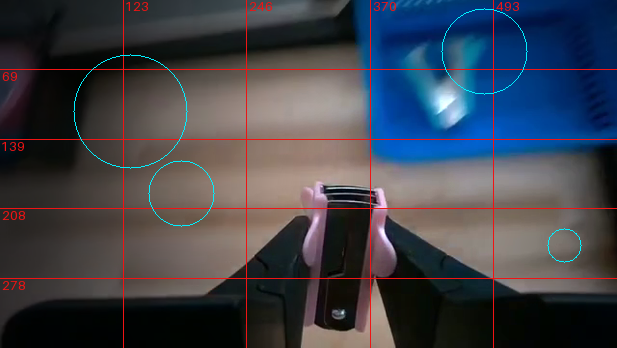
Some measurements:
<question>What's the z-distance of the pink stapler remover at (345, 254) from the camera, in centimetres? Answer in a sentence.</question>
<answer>The distance from the camera to the pink stapler remover at (345, 254) comes out to 9.0 centimeters.</answer>
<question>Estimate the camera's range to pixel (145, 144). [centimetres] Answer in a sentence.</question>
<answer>The range from the camera to pixel (145, 144) is 25.8 centimeters.</answer>
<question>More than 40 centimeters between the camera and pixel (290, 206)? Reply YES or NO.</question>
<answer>NO.</answer>
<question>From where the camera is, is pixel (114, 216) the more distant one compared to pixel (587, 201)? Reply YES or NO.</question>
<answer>YES.</answer>
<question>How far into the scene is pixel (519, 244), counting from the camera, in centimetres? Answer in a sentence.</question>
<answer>The distance between the lens and pixel (519, 244) is 19.4 centimeters.</answer>
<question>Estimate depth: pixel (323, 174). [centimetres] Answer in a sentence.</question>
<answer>The depth of pixel (323, 174) is 22.6 centimeters.</answer>
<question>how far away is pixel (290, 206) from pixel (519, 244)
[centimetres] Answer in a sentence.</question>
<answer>Measured point to point, pixel (519, 244) and pixel (290, 206) are 15.0 centimeters apart.</answer>
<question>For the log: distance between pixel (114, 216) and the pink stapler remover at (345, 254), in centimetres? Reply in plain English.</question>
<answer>Straight-line distance, pixel (114, 216) to the pink stapler remover at (345, 254): 23.1 centimeters.</answer>
